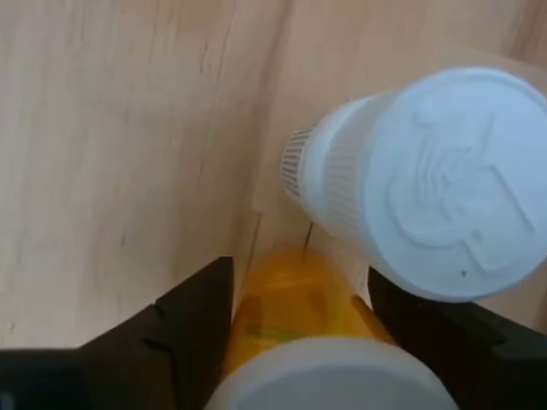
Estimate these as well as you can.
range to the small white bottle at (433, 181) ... 4.8 cm.
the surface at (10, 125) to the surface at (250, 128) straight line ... 6.8 cm.
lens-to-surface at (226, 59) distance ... 10.8 cm.
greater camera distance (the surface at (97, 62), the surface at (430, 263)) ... The surface at (97, 62).
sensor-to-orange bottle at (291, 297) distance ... 8.6 cm.
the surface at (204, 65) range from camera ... 10.7 cm.
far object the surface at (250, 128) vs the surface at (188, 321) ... The surface at (250, 128).
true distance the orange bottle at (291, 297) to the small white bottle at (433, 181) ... 4.8 cm.
